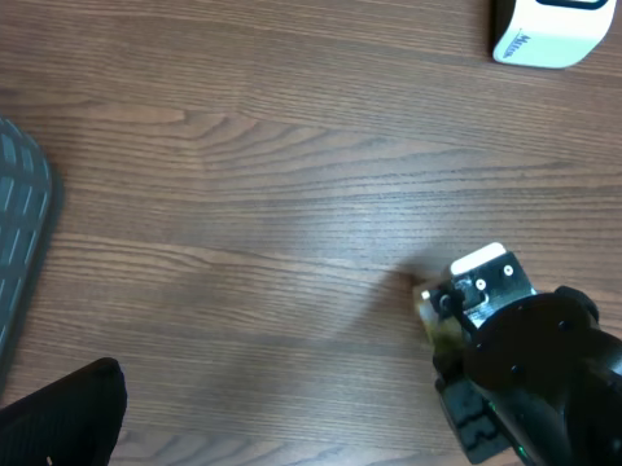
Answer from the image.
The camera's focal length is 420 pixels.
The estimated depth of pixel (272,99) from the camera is 39 centimeters.
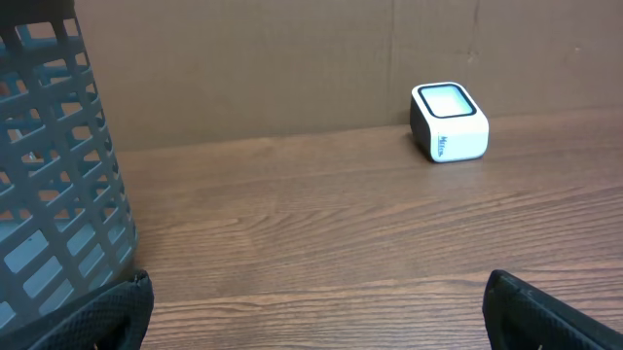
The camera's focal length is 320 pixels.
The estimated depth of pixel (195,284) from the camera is 31 centimeters.
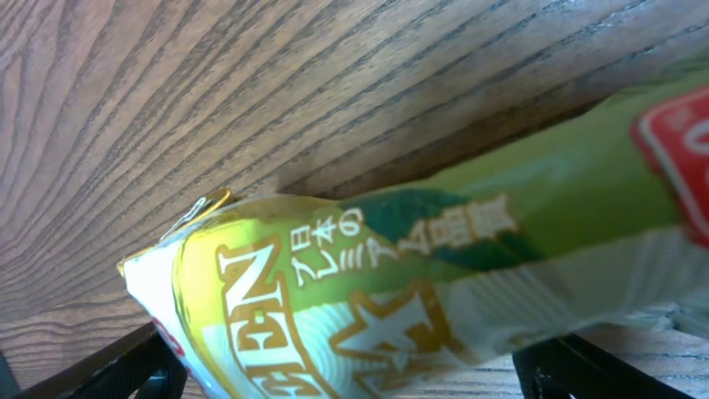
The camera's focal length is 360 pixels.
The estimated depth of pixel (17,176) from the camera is 20 centimeters.
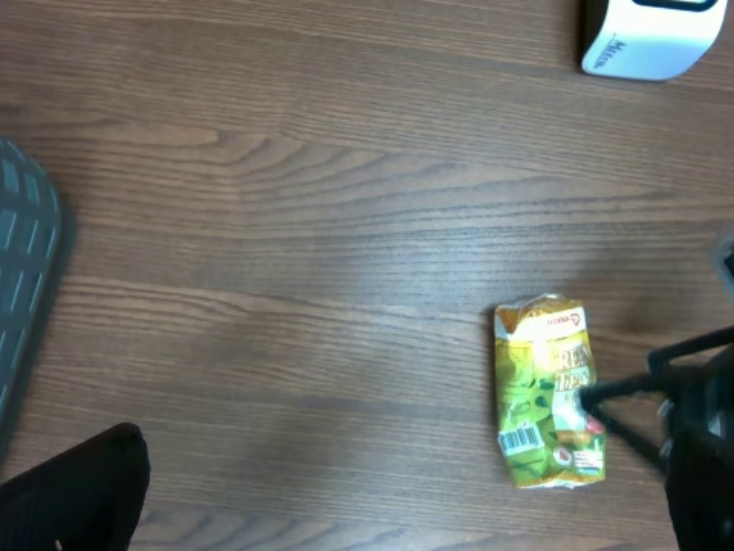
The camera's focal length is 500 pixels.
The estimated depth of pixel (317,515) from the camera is 37 centimeters.
